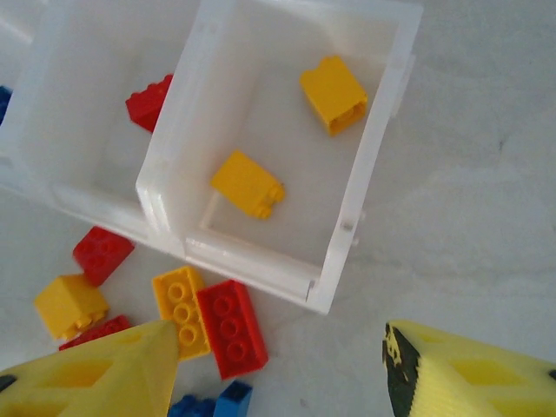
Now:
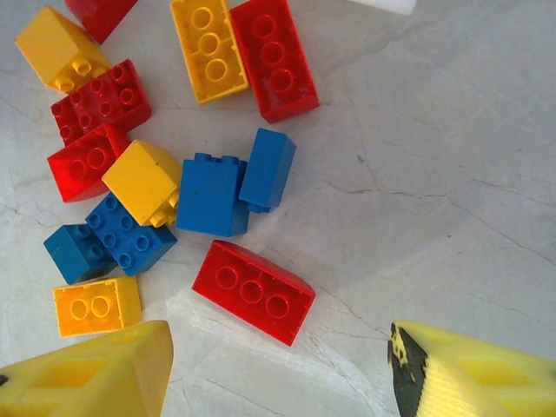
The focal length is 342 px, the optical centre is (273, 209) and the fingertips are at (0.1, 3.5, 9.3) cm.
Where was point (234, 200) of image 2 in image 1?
out of view
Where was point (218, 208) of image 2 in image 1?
out of view
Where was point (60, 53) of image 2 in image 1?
[67, 315]
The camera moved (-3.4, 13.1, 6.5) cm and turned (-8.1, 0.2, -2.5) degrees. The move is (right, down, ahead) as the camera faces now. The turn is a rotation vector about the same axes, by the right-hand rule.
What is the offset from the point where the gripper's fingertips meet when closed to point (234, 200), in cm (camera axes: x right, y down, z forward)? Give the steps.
In image 1: out of view, so can't triangulate
Depth by eye ≈ 18.0 cm
Right of the camera = (x − centre x) × depth / focal length = (234 − 273) × 18.0 / 342 = -2.1 cm
Down from the camera = (y − centre y) × depth / focal length = (200 − 209) × 18.0 / 342 = -0.5 cm
From the fingertips = (right, down, depth) − fingertips = (-2.1, -0.5, 18.0) − (0.1, 3.5, 9.3) = (-2.2, -4.0, 8.7) cm
If I closed now, would that point be between the fingertips? no
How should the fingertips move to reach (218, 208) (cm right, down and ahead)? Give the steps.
In image 1: out of view, so can't triangulate
Depth by eye ≈ 18.0 cm
Right of the camera = (x − centre x) × depth / focal length = (218 − 273) × 18.0 / 342 = -2.9 cm
Down from the camera = (y − centre y) × depth / focal length = (208 − 209) × 18.0 / 342 = -0.1 cm
From the fingertips = (right, down, depth) − fingertips = (-2.9, -0.1, 18.0) − (0.1, 3.5, 9.3) = (-3.0, -3.6, 8.7) cm
If I closed now, would that point be between the fingertips? no
